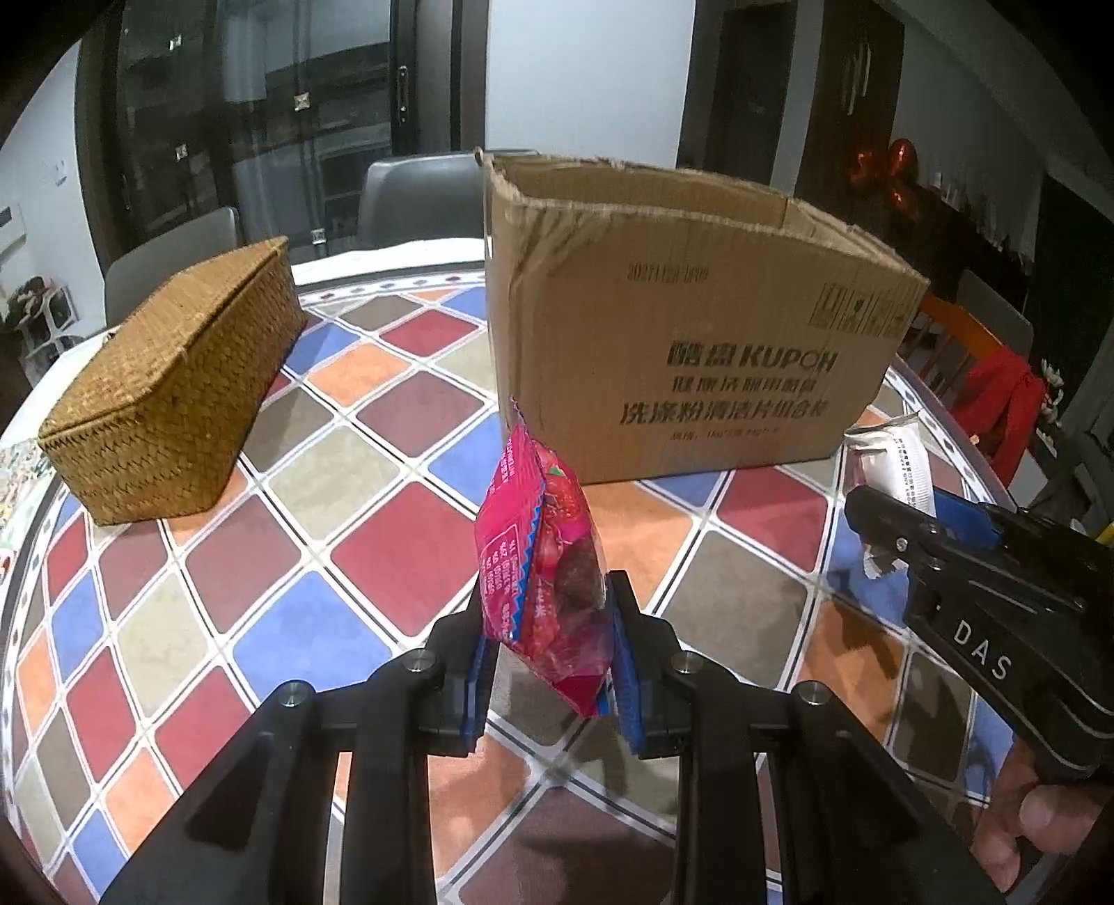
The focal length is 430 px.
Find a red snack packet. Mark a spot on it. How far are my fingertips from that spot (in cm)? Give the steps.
Where the fingertips would meet: pixel (550, 584), depth ~ 13.1 cm
Red snack packet: pixel (543, 595), depth ~ 8.2 cm
Forward = object depth - fingertip depth = 8.2 - 13.1 = -4.9 cm
Right of the fingertips ~ -0.1 cm
Down from the fingertips ~ -1.1 cm
Straight-line distance = sqrt(forward**2 + right**2 + down**2) = sqrt((-4.9)**2 + (-0.1)**2 + (-1.1)**2) = 5.0 cm
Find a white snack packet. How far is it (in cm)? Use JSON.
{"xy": [891, 450], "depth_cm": 12.3}
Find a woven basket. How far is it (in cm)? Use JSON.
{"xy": [195, 359], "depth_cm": 18.4}
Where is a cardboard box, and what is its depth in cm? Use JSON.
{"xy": [679, 321], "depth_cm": 15.9}
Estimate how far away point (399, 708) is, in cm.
6.2
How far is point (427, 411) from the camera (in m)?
0.27
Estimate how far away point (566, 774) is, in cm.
13.8
